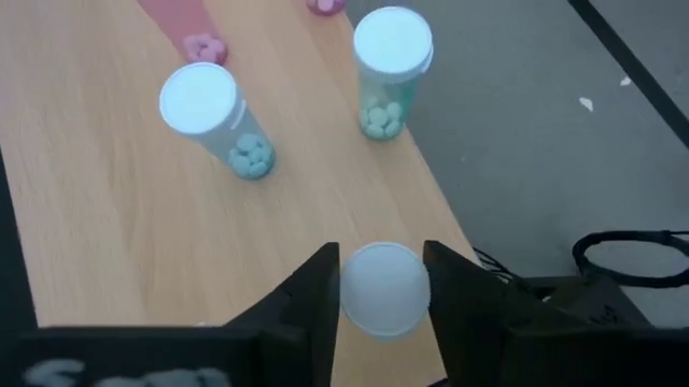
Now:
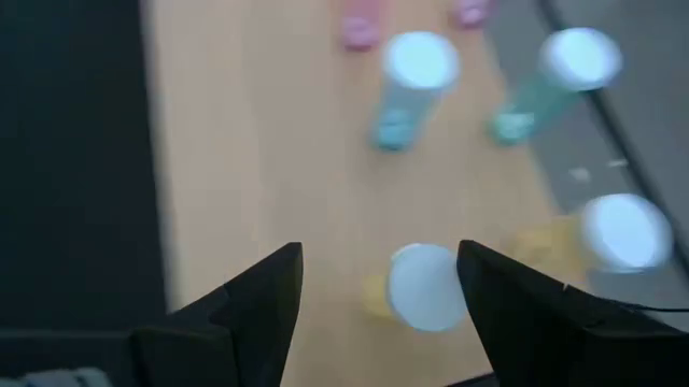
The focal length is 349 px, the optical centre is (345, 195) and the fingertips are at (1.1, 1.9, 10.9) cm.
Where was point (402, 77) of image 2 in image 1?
[175, 126]
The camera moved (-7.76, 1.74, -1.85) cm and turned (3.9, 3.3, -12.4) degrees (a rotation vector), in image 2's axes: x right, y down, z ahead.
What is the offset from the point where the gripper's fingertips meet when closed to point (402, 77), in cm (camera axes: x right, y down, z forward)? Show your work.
Same point in image 1: (175, 126)
Lens distortion: small
Corrected for the turn = (175, 126) rotated by (-3.9, -3.3, 12.4) degrees = (169, 111)
Disparity in x = 169 − 402 = -233 px
Pixels from centre = 169 − 345 = -176 px
Depth = (focal length × move right − pixels from centre × move ahead) ÷ disparity = (349 × (-7.76) − (-176) × (-1.85)) ÷ (-233) = (-2708.24 − 325.6) ÷ (-233) = -3033.84 ÷ (-233) = 13.0 cm
Right of the camera = (x − centre x) × depth ÷ focal length = (402 − 345) × 13.0 ÷ 349 = 2.1 cm
Down from the camera = (y − centre y) × depth ÷ focal length = (77 − 195) × 13.0 ÷ 349 = -4.4 cm
From the fingertips = (right, down, depth) − fingertips = (2.1, -4.4, 13.0) − (1.1, 1.9, 10.9) = (1.0, -6.3, 2.1) cm
Would closing now pinch that exact spot? no
